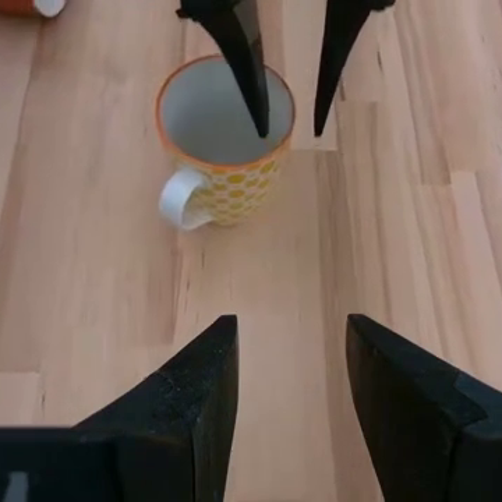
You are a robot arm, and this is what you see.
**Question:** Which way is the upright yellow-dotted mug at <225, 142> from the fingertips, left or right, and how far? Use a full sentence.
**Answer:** Measured sideways from the fingers, the position of the upright yellow-dotted mug at <225, 142> is 0.032 meters left.

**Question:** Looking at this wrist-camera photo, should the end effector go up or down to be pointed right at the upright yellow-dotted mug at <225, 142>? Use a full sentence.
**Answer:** In the wrist camera frame, the gripper points at the upright yellow-dotted mug at <225, 142> by going up.

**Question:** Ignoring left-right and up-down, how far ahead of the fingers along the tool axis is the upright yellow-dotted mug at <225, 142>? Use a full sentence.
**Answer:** The upright yellow-dotted mug at <225, 142> lies ahead of the gripper tips, along the gripper axis, by 0.221 meters.

